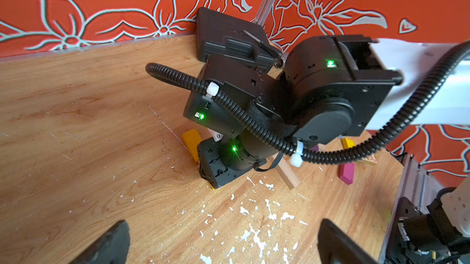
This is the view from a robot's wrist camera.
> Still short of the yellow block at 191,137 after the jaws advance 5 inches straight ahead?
yep
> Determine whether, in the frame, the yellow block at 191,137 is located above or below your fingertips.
above
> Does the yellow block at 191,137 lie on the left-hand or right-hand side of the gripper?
left
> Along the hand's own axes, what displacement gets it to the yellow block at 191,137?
left by 2.6 inches, down by 4.4 inches and forward by 10.4 inches
